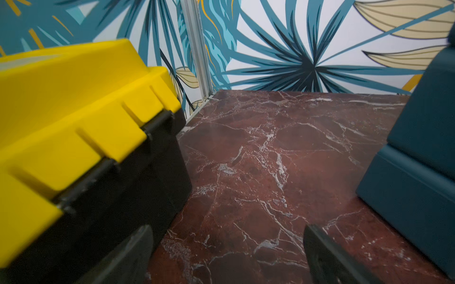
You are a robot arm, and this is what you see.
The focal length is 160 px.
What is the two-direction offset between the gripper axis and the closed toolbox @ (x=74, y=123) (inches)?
3.1 in to the left and 2.3 in up.
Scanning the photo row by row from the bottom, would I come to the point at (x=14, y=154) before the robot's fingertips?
No.
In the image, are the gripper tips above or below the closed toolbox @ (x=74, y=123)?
Below.
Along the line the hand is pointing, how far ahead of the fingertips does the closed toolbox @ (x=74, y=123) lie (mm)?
Around 14 mm.
